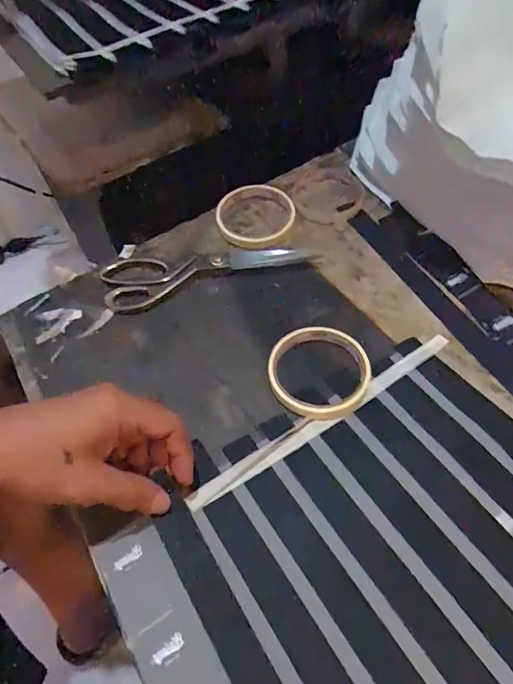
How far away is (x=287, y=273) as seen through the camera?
0.463 metres

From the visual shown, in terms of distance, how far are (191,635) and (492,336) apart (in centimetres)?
34.8

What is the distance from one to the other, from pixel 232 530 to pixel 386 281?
0.284m

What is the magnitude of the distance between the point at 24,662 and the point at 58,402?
0.299m

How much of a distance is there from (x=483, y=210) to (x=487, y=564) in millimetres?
329

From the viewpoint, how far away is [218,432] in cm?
36.9

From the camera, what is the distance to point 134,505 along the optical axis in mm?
298

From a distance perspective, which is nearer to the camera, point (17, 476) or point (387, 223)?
point (17, 476)

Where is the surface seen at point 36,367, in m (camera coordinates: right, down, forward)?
(-0.207, 0.024, 0.417)

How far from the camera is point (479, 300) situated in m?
0.434

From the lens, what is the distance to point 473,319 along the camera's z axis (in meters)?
0.426

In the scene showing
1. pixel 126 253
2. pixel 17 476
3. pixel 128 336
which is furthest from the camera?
pixel 126 253

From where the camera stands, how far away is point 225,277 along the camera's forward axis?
1.514ft

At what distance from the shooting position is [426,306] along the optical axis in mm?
440

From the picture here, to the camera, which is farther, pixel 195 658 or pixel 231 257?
pixel 231 257

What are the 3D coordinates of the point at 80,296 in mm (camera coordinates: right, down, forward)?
(-180, -46, 455)

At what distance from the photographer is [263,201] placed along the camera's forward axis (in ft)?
1.715

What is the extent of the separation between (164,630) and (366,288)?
34.2 cm

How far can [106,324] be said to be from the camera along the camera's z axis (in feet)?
1.447

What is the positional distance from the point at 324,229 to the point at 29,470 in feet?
1.271

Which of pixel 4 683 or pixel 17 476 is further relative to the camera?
pixel 4 683

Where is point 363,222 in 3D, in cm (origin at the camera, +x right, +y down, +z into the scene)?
(12.2, -13.5, 50.5)

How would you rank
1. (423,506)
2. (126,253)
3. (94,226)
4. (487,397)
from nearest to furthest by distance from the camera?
(423,506) < (487,397) < (126,253) < (94,226)
